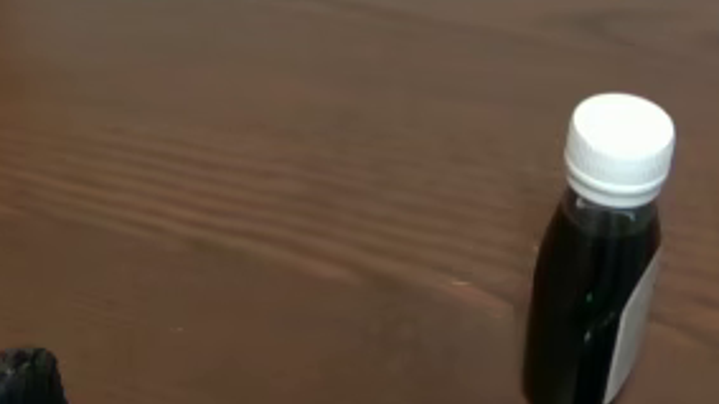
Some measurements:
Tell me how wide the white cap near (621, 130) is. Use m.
Looks like 0.028 meters.

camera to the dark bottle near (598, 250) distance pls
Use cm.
Close to 24.0 centimeters.

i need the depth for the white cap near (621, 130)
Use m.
The white cap near (621, 130) sits about 0.230 meters away.

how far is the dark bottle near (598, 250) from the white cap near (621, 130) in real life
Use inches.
They're about 1.5 inches apart.

